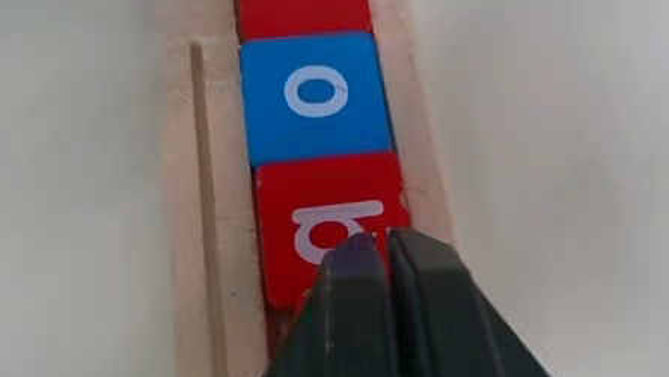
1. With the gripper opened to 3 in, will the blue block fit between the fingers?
yes
